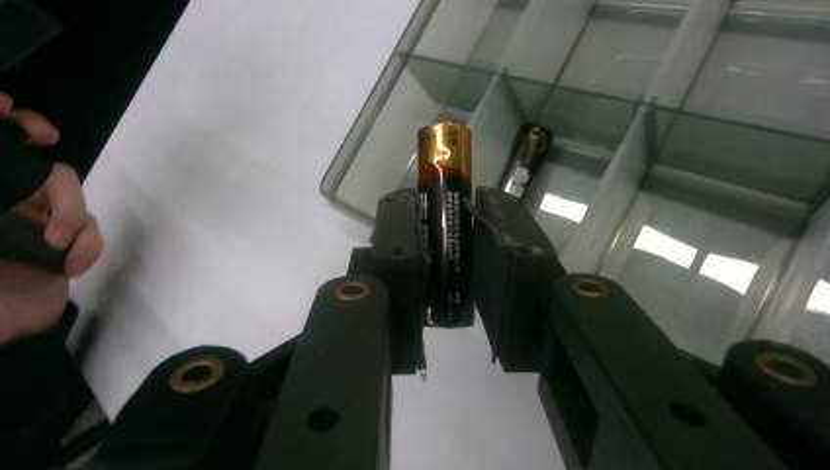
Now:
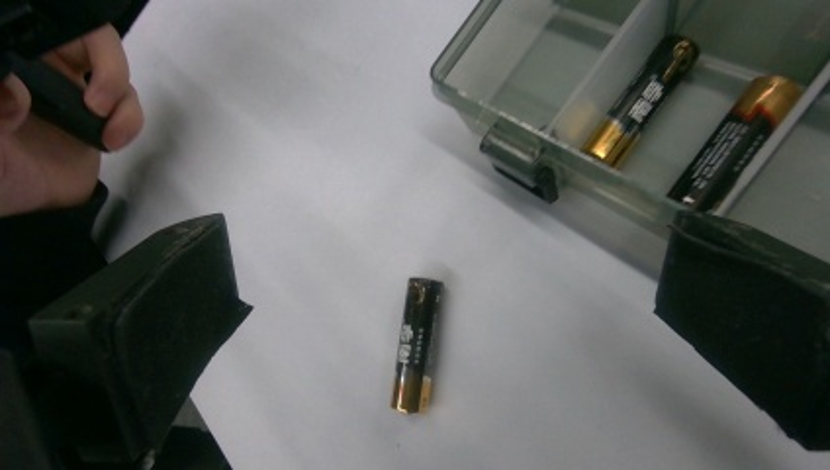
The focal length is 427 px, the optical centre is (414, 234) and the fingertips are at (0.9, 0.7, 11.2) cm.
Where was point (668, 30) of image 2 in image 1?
[523, 118]
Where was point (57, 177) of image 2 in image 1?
[24, 309]
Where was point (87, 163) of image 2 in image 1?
[54, 291]
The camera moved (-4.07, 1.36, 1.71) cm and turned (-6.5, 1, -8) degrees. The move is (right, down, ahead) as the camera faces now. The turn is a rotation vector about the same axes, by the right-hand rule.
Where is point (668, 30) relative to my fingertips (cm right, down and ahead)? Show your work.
In image 1: (523, 118)
Lens distortion: small
Without the rotation = (523, 118) rotated by (6.5, -1, 8) degrees = (538, 82)
Shift in x = 538 - 668 = -130 px
Pixels from centre = 538 - 414 = 124 px
Depth = (focal length * move right - pixels from centre * move ahead) / shift = (427 * (-4.07) - 124 * 1.71) / (-130) = (-1737.89 - 212.04) / (-130) = -1949.93 / (-130) = 15.0 cm
Right of the camera: about 9.0 cm
Down from the camera: about -7.3 cm
From the fingertips = (right, down, depth) - fingertips = (9.0, -7.3, 15.0) - (0.9, 0.7, 11.2) = (8.1, -8.0, 3.8) cm
Is that point where the fingertips would close? no
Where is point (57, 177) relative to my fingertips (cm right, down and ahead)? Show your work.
In image 1: (24, 309)
Lens distortion: small
Without the rotation = (24, 309) rotated by (6.5, -1, 8) degrees = (9, 205)
Shift in x = 9 - 57 = -48 px
Pixels from centre = 9 - 414 = -405 px
Depth = (focal length * move right - pixels from centre * move ahead) / shift = (427 * (-4.07) - (-405) * 1.71) / (-48) = (-1737.89 - (-692.55)) / (-48) = -1045.34 / (-48) = 21.8 cm
Right of the camera: about -18.4 cm
Down from the camera: about -3.0 cm
From the fingertips = (right, down, depth) - fingertips = (-18.4, -3.0, 21.8) - (0.9, 0.7, 11.2) = (-19.3, -3.7, 10.6) cm
Is that point where the fingertips would close? no
